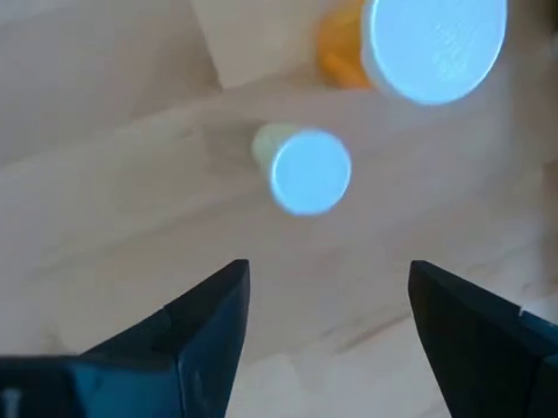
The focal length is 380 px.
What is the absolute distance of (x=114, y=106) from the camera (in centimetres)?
16.5

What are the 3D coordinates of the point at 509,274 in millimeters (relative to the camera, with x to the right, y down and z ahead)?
(147, 42, 229)

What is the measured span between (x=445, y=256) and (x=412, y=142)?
0.074 meters

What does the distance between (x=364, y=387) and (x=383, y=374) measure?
0.015m

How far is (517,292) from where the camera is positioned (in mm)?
234

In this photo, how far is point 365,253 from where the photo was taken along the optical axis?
0.681 feet

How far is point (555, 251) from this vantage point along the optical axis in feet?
0.755

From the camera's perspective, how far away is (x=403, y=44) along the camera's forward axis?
10.3cm

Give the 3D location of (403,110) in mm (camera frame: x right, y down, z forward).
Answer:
(63, -50, 185)

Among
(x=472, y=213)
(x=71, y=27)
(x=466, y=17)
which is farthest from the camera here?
(x=472, y=213)

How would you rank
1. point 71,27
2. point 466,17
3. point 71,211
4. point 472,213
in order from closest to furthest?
point 466,17 < point 71,27 < point 71,211 < point 472,213

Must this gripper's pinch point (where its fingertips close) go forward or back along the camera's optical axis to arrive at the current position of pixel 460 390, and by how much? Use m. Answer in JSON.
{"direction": "back", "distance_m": 0.029}

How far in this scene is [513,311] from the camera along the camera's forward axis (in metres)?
0.067

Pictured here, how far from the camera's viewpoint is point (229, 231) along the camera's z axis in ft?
0.626

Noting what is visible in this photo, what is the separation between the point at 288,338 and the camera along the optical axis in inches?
8.55

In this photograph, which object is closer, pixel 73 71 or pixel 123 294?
pixel 73 71

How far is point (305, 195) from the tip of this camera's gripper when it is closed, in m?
0.027

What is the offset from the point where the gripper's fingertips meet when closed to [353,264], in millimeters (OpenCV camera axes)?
(26, 13, 100)

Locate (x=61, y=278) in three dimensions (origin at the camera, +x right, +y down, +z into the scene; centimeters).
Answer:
(-10.4, 3.3, 18.5)

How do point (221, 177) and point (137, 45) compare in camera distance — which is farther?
point (221, 177)

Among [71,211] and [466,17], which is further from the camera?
[71,211]

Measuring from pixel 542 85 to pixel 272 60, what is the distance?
147 millimetres

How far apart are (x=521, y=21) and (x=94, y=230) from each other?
0.765 ft

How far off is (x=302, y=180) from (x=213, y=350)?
6.4 cm

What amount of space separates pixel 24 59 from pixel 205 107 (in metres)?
0.072

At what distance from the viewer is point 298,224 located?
19.5 centimetres

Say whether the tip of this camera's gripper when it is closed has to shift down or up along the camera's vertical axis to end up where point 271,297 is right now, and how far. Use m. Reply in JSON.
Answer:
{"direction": "down", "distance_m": 0.031}
